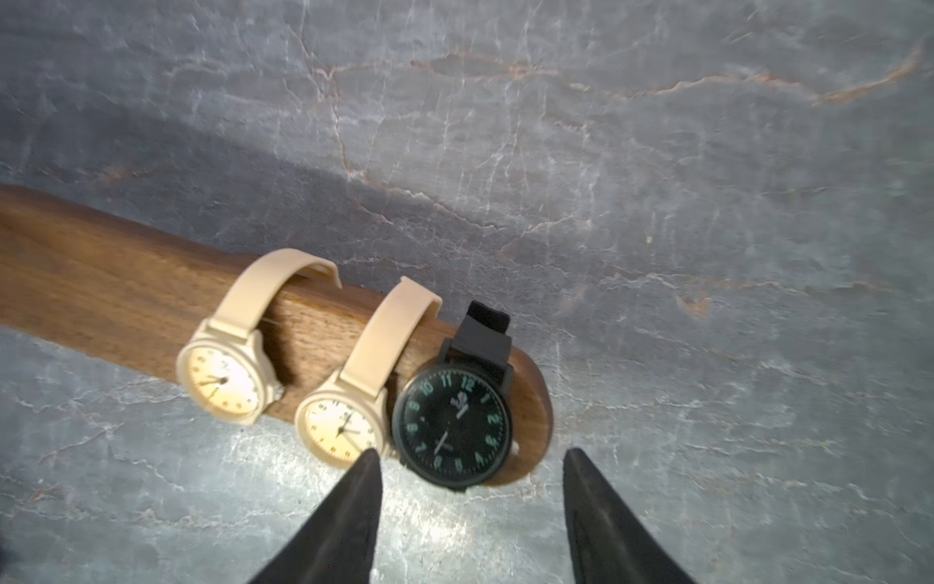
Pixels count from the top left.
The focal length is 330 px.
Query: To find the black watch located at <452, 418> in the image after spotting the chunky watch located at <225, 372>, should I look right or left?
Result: right
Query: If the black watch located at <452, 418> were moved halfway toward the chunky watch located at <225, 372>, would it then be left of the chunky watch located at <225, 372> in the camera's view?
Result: no
